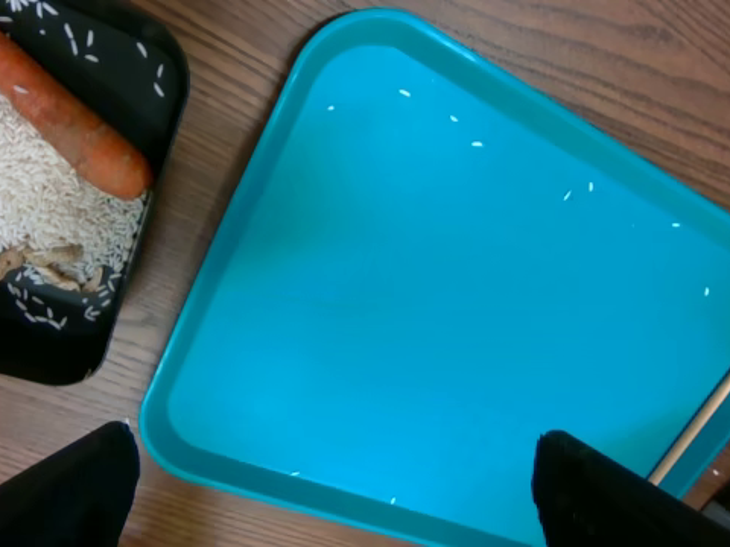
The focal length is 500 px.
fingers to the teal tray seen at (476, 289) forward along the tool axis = 0.210 m
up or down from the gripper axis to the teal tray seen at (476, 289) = down
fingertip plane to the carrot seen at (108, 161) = 0.158 m
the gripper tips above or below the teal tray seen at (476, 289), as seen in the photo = below
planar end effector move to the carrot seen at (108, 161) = left 0.106 m, up 0.019 m
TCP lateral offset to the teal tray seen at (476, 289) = right 0.090 m
